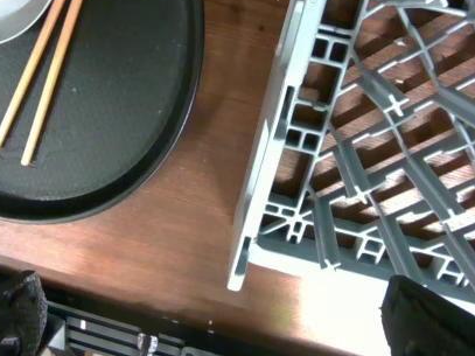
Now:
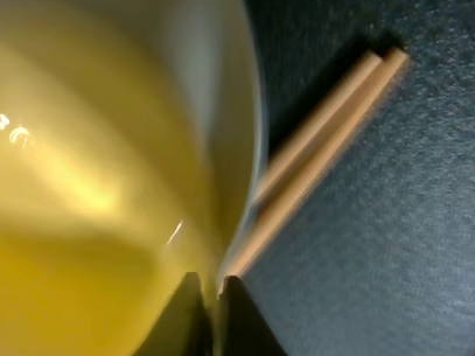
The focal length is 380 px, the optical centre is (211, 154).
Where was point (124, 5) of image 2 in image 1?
out of view
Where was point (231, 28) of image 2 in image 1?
out of view
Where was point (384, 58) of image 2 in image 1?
out of view
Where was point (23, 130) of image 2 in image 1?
out of view
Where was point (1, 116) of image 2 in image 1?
out of view
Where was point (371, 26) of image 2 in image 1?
out of view
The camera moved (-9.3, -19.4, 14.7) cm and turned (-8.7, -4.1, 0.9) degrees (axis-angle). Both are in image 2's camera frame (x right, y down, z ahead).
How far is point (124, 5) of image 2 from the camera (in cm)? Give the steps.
Match in image 1: out of view, so can't triangulate
Estimated depth ~ 9.4 cm
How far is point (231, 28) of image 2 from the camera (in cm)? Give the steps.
Match in image 1: out of view, so can't triangulate
Estimated depth ~ 9.3 cm
